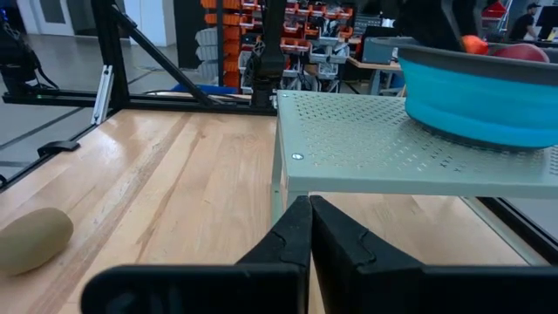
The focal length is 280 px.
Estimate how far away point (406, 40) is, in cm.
30.1
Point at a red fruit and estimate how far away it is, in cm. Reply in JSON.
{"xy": [524, 51], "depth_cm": 21.9}
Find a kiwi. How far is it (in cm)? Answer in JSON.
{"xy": [36, 236], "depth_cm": 27.8}
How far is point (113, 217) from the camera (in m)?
0.36
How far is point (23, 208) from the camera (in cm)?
36.9
